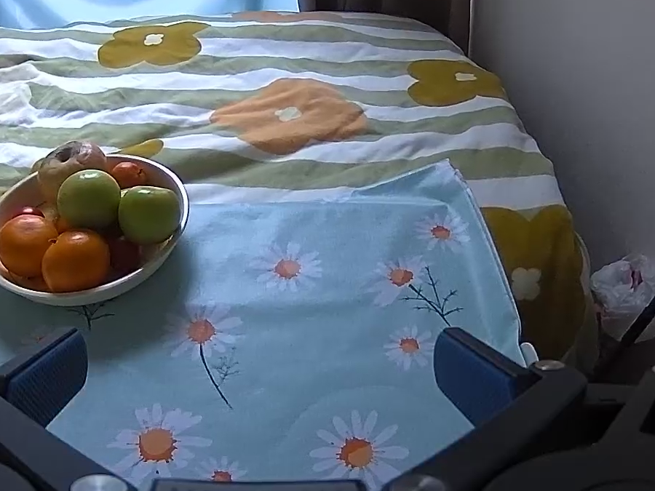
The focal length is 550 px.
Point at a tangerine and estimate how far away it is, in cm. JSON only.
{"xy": [76, 263], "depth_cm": 40.8}
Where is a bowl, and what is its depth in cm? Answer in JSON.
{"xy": [24, 194], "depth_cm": 51.7}
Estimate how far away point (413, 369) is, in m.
0.378
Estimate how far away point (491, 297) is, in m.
0.415
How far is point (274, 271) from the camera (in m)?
0.464
